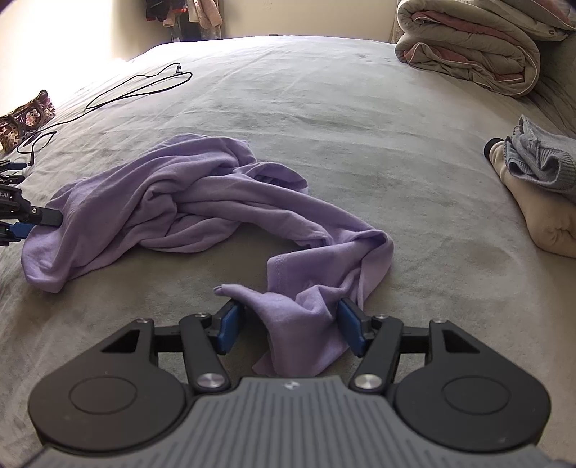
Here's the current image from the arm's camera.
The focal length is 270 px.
Straight-line distance, the point at <475, 67> to the point at <264, 233>?
[1] 22.9 centimetres
[2] 164.8 centimetres
[3] 44.2 centimetres
[4] 85.4 centimetres
Answer: [4] 85.4 centimetres
Straight-line distance, the point at <343, 174> to the point at <347, 249>?
[1] 1.7 centimetres
[2] 3.4 centimetres
[3] 6.5 centimetres
[4] 12.6 centimetres
Answer: [4] 12.6 centimetres
Straight-line distance, the point at <435, 88> to the point at <288, 270>?
[1] 58.5 centimetres
[2] 31.6 centimetres
Answer: [1] 58.5 centimetres
The point at <343, 174> is how far from the camera?
[1] 55.2 centimetres
[2] 25.9 centimetres
[3] 12.2 centimetres
Answer: [2] 25.9 centimetres
The point at <288, 270> further away than the point at <252, 25>?
[1] No
[2] Yes
Answer: [1] No
Checking: how far is the point at <475, 67> from my camera right now?
[1] 54.2 centimetres
[2] 32.9 centimetres
Answer: [1] 54.2 centimetres
Distance from camera: which is greater, the point at <264, 233> or the point at <435, 88>?
[1] the point at <264, 233>
[2] the point at <435, 88>
Answer: [2] the point at <435, 88>
what is distance of the point at <347, 249> to the camera
[1] 10.4 centimetres
[2] 15.7 centimetres
Answer: [2] 15.7 centimetres
